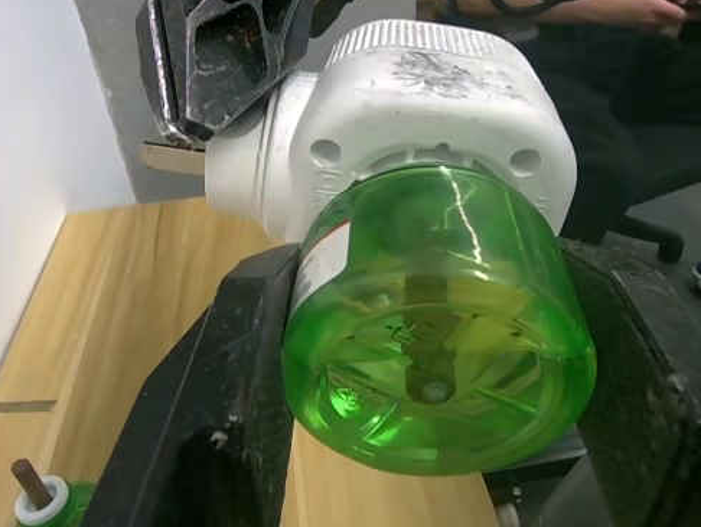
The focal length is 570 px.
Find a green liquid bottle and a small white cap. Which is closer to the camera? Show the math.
Green liquid bottle: pixel (440, 355), depth: about 7.5 cm
Small white cap: pixel (33, 517), depth: about 24.6 cm
Depths: 7.5 < 24.6
Closer to the camera: green liquid bottle
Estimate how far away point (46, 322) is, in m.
0.416
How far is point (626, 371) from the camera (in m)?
0.067
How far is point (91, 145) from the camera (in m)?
0.614
